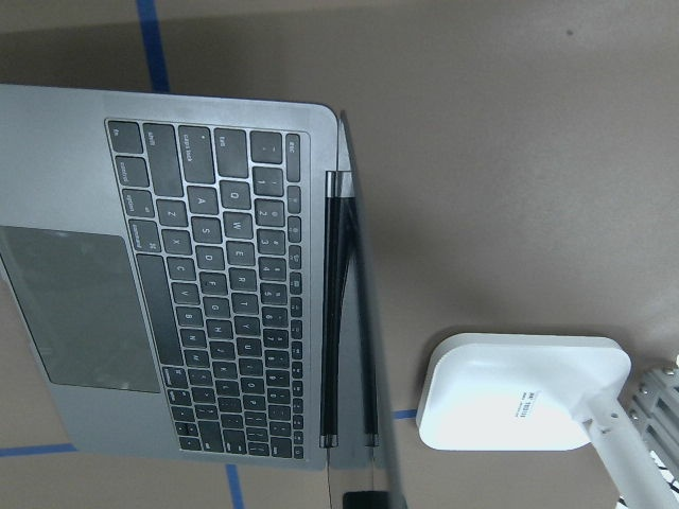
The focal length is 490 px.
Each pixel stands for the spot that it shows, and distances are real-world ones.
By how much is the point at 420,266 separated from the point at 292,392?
0.465ft

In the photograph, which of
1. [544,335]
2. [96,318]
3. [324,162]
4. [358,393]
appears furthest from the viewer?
[544,335]

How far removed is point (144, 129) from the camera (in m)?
0.196

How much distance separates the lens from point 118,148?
7.92 inches

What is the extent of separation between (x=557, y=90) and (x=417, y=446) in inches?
12.69

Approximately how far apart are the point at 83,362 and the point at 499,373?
30.4 centimetres

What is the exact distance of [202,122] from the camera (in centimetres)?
19.4

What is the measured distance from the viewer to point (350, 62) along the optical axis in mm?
294

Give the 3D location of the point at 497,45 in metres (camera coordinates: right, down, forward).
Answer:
(0.095, -0.127, 0.296)

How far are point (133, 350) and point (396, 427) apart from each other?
26.0 centimetres

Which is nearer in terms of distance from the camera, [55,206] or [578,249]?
[55,206]

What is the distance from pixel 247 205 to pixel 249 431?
0.495 feet

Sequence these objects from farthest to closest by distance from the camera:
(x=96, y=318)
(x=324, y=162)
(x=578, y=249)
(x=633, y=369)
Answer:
(x=633, y=369) → (x=578, y=249) → (x=96, y=318) → (x=324, y=162)

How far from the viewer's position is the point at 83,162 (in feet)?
0.673

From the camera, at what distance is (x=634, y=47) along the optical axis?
0.303 metres

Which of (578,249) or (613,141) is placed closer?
(613,141)

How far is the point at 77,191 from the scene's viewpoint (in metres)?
0.213

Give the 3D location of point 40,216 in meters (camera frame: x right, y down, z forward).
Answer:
(-0.134, -0.018, 0.221)

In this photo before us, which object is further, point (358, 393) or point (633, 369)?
point (633, 369)

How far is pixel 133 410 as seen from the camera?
0.959 ft

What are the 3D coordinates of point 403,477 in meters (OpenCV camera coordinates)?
(0.062, 0.213, 0.474)

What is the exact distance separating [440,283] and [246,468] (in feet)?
0.817

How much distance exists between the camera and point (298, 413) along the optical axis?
0.283 metres
